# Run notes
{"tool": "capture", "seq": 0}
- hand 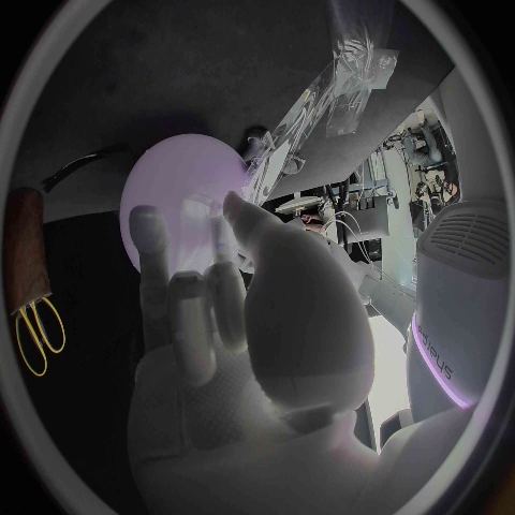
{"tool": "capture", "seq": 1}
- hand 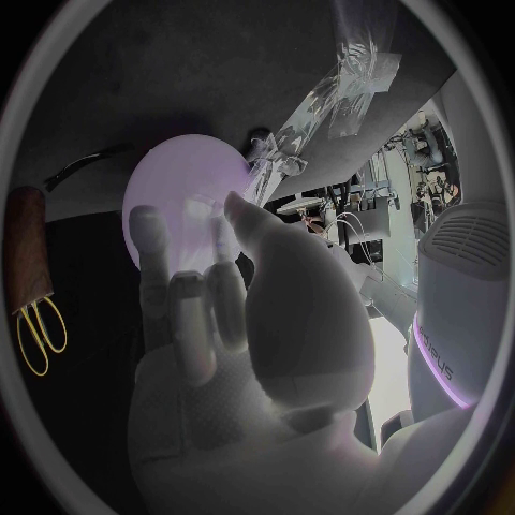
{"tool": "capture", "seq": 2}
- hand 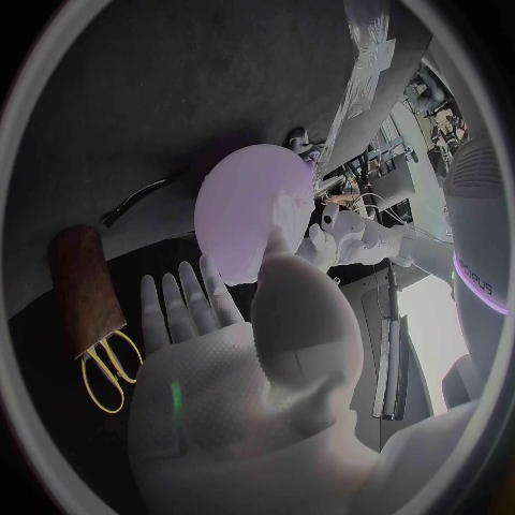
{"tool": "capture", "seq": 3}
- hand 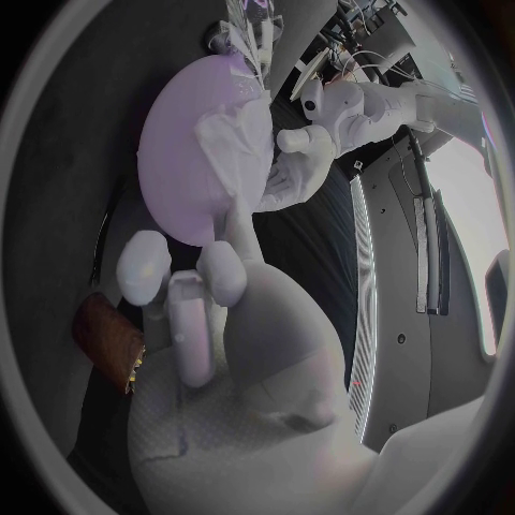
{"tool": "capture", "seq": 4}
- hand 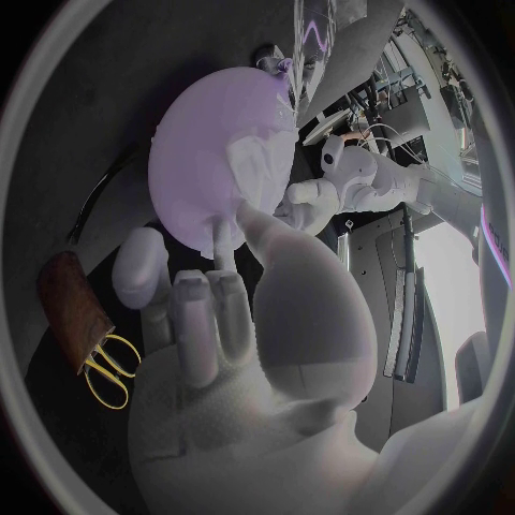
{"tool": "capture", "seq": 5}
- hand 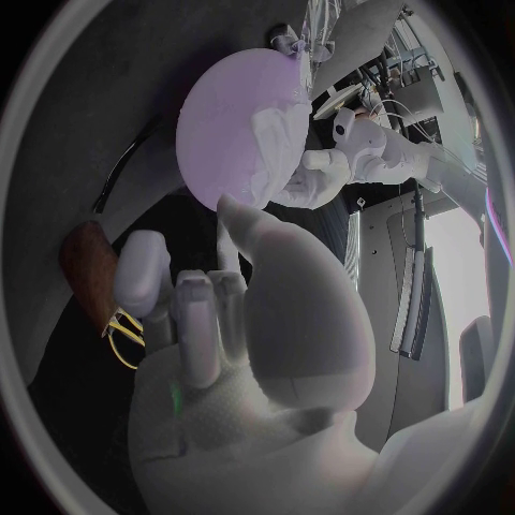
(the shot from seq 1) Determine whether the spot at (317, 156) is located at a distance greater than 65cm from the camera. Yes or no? no
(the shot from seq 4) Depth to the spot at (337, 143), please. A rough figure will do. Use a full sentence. The spot at (337, 143) has a depth from the camera of 20cm.
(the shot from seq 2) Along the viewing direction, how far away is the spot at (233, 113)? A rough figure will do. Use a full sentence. Looking through the camera, the spot at (233, 113) is about 12cm away.
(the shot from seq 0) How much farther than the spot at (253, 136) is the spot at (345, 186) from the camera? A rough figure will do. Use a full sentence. Compared with the spot at (253, 136), the spot at (345, 186) is farther from the lens by 48cm.
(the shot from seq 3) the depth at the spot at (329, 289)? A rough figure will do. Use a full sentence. From the look of it, the spot at (329, 289) is 118cm from the camera.
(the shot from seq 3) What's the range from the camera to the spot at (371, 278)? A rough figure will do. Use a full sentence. From the lens, the spot at (371, 278) is about 136cm away.
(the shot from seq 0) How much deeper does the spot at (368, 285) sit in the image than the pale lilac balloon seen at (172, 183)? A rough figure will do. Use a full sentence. From the viewpoint, the spot at (368, 285) is farther than the pale lilac balloon seen at (172, 183) by approximately 31cm.
